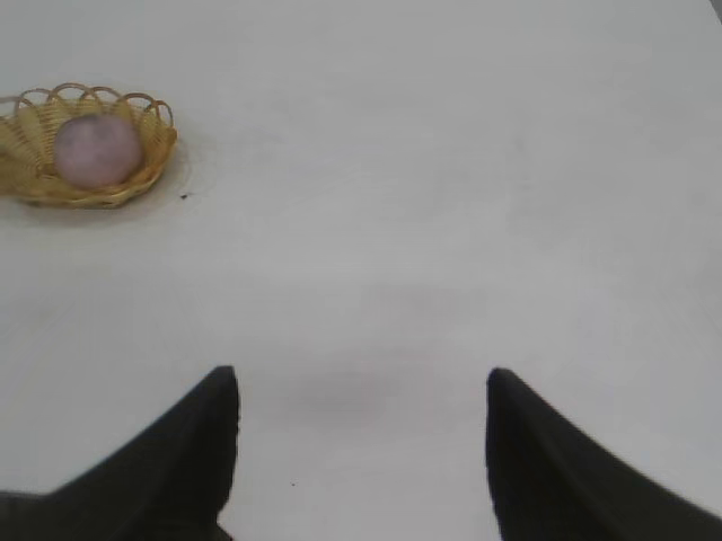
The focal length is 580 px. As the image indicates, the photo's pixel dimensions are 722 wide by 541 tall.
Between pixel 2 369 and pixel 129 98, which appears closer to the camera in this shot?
pixel 2 369

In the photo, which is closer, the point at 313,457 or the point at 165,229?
the point at 313,457

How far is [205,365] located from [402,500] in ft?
0.479

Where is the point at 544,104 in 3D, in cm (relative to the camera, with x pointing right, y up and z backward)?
(15.8, 13.6, -51.1)

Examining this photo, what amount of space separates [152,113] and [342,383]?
289 mm

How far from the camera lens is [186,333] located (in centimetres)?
38.1

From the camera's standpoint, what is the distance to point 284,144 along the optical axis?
0.487m

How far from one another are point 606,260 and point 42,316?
1.273ft

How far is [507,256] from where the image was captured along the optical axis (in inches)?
16.25

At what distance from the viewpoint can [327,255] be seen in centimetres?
41.7

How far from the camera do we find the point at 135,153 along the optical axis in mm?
454

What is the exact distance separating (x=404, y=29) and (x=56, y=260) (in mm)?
385

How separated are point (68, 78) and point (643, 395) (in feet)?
1.792

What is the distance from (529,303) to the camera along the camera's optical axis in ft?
1.278

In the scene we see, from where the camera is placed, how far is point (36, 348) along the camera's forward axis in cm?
37.7

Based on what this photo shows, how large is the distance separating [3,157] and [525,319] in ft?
1.391

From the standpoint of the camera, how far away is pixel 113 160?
43.8 centimetres

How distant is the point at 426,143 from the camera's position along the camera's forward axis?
1.590 feet

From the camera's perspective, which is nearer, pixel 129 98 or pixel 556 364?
pixel 556 364

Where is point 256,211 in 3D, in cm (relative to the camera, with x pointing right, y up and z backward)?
(-8.3, 3.6, -44.3)

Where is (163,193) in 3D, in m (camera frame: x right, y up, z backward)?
(-0.159, 0.052, -0.457)
